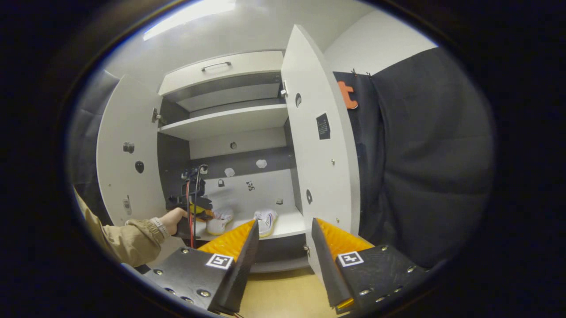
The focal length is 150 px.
Of the spot at pixel (341, 74) and the spot at pixel (180, 227), which sits deeper in the scene? -> spot at pixel (341, 74)
Compared to the spot at pixel (337, 194), how much farther from the lens is the spot at pixel (173, 107), in millimetres? Roughly is fine. Leave out the unit. -> 261
Estimate the distance from the camera to the spot at pixel (240, 193). Answer in millimetres. Roughly is fine. Leave out the unit. -> 657
Tell me the distance from the viewpoint to the spot at pixel (294, 184). Answer in millimetres. Roughly is fine. Leave out the unit. -> 631
I need the actual distance from the spot at pixel (337, 194) to the spot at pixel (240, 193), not the on-screen one. Answer in millimetres. Roughly is fine. Leave out the unit. -> 571
Report the point-to-point distance between the spot at pixel (294, 184) and the spot at pixel (180, 227). Answer in millimetres. Roughly is fine. Leave out the unit. -> 497
Tell me how far into the scene the spot at pixel (172, 176) sits, measured from the camera. Answer in millimetres. Roughly is fine. Leave out the unit. -> 442
